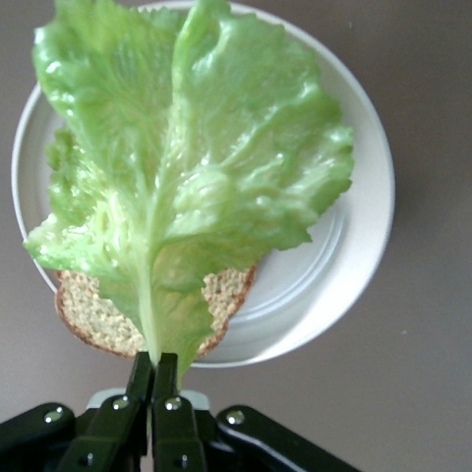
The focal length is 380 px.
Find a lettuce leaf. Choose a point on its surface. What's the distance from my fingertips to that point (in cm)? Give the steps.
Where the fingertips would meet: at (158, 376), depth: about 16.4 cm
Lettuce leaf: at (186, 188), depth: about 11.6 cm
Ahead = object depth - fingertip depth = 11.6 - 16.4 = -4.8 cm
Right of the fingertips: about 1.2 cm
Down from the fingertips: about -7.5 cm
Straight-line distance = sqrt(ahead^2 + right^2 + down^2) = sqrt((-4.8)^2 + 1.2^2 + (-7.5)^2) = 9.0 cm
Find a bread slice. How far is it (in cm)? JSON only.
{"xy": [95, 321], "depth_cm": 22.1}
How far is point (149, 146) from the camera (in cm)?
11.3
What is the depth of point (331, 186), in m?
0.128
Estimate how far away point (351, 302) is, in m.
0.204
